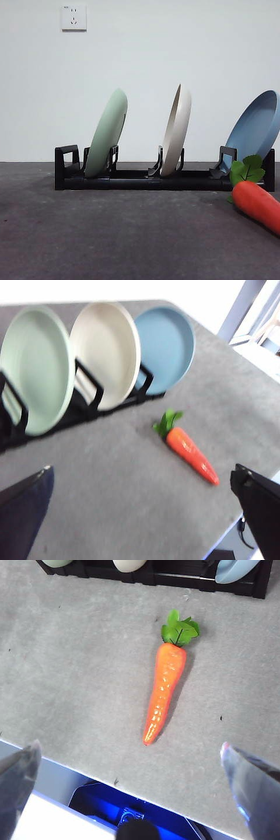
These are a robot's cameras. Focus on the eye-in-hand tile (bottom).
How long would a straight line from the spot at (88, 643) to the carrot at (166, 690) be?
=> 0.172 metres
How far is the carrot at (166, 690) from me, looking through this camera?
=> 0.351 metres
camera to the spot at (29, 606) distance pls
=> 0.510 metres
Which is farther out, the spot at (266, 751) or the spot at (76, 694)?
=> the spot at (76, 694)
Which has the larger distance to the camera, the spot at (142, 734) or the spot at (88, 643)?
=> the spot at (88, 643)
